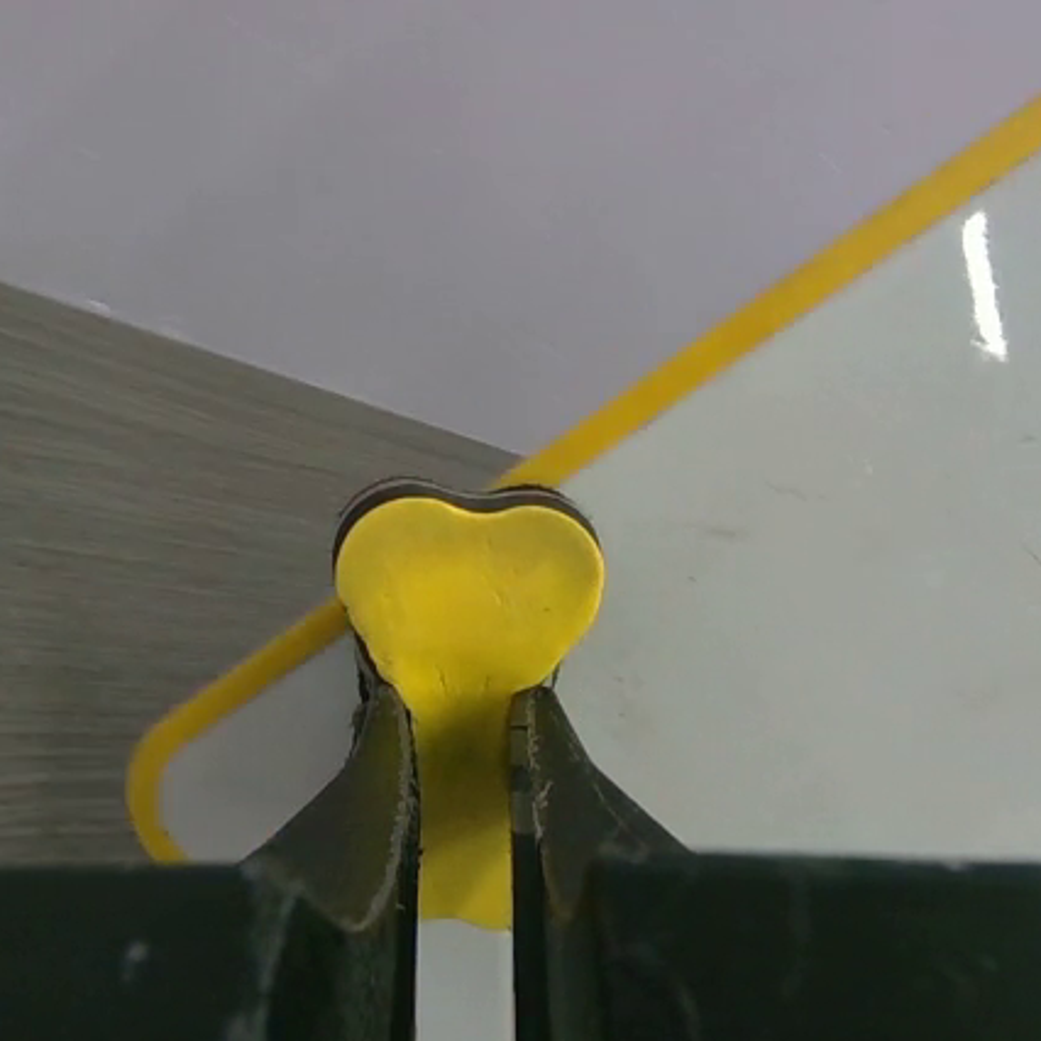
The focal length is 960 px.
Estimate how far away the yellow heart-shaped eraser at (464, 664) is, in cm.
14.6
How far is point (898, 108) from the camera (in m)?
0.321
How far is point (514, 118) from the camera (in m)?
0.288
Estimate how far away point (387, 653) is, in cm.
13.4
